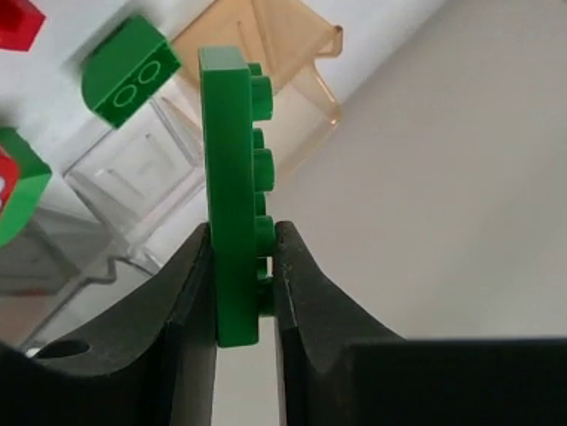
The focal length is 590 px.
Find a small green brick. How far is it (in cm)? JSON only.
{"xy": [135, 60], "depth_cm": 26.5}
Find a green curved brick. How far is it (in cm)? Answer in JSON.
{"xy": [233, 88], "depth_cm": 11.6}
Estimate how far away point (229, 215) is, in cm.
12.5
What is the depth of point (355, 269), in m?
0.658
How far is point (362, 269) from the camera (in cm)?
65.7
